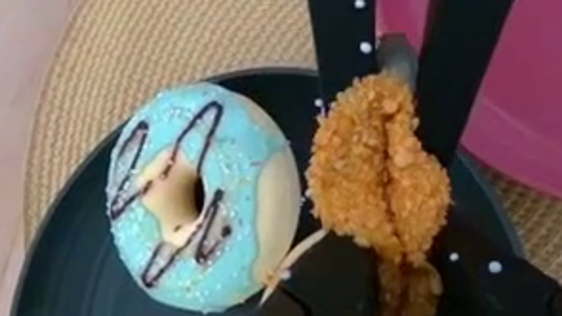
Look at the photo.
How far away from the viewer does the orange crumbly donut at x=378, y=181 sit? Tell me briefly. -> The orange crumbly donut at x=378, y=181 sits 8.8 cm from the camera.
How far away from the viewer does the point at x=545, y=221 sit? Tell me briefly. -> The point at x=545, y=221 sits 22.0 cm from the camera.
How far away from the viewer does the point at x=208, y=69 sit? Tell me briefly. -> The point at x=208, y=69 sits 28.6 cm from the camera.
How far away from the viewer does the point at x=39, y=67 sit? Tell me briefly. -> The point at x=39, y=67 sits 32.1 cm from the camera.
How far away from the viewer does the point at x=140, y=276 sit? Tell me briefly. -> The point at x=140, y=276 sits 23.4 cm from the camera.
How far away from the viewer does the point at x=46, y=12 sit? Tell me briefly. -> The point at x=46, y=12 sits 33.0 cm from the camera.
